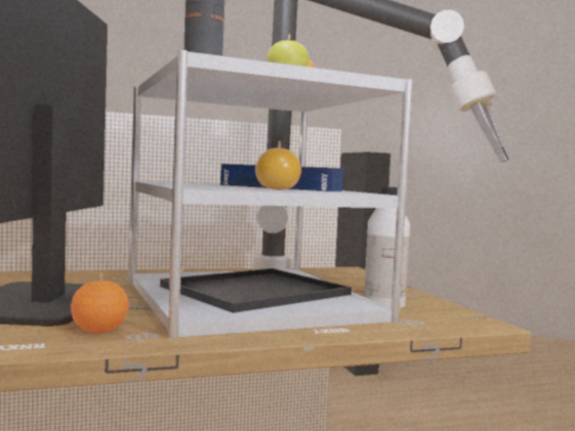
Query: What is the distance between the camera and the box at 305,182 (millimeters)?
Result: 874
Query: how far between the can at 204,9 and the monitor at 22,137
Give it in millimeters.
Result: 290
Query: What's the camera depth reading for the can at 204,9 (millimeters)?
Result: 745
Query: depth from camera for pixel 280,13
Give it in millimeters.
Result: 1114
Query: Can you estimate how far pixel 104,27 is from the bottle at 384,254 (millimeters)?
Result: 647
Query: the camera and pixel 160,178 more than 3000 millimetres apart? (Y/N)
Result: N
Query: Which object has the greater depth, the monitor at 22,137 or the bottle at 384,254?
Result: bottle
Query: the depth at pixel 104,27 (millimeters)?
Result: 1031
